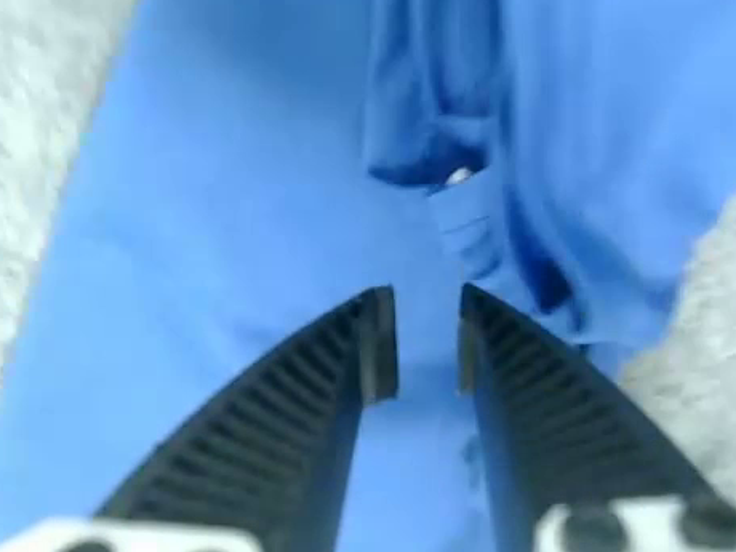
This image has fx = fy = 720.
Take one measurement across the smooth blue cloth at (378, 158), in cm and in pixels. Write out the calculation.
Real size: about 13.5 cm
Endpoints: (116, 64), (680, 268)
Size in pixels = sqrt((680 - 116)^2 + (268 - 64)^2) = 600 px
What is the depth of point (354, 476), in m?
0.20
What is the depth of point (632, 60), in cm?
13.8
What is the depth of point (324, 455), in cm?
9.5
